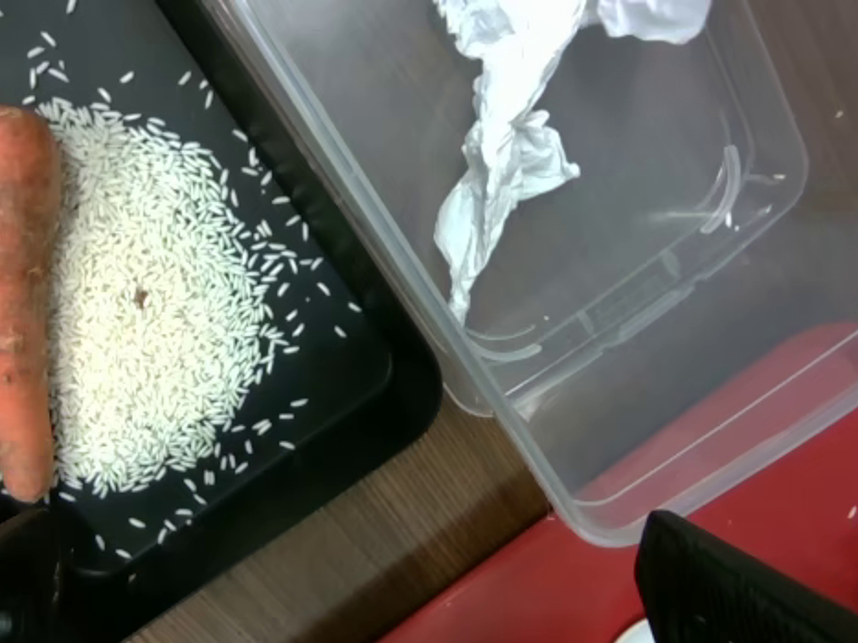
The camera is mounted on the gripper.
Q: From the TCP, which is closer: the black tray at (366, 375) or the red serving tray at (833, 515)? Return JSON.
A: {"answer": "black tray"}
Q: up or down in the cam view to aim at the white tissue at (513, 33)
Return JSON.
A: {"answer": "up"}
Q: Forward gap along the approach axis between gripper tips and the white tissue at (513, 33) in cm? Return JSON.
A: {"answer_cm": 16}
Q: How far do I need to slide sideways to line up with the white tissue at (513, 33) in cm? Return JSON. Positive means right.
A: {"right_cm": 6}
